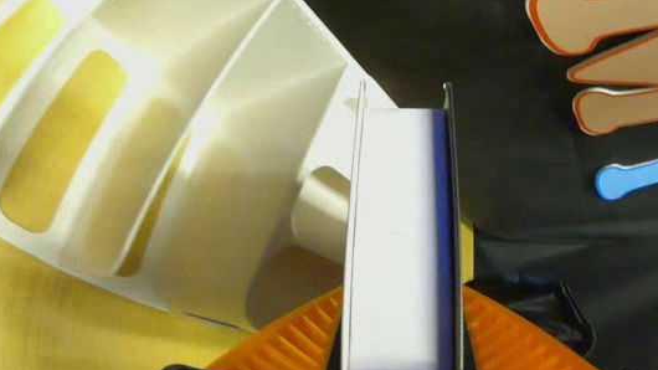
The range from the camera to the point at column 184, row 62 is 31.2 cm.
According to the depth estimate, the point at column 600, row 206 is 70.3 cm from the camera.
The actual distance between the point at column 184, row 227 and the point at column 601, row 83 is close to 45.3 cm.
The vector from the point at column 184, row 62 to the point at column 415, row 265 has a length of 28.5 cm.
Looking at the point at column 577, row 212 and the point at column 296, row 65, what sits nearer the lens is the point at column 296, row 65.
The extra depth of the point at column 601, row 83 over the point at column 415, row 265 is 23.0 cm.
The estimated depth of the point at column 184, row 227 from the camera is 32.7 cm.
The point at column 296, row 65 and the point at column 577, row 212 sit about 73.3 cm from each other.
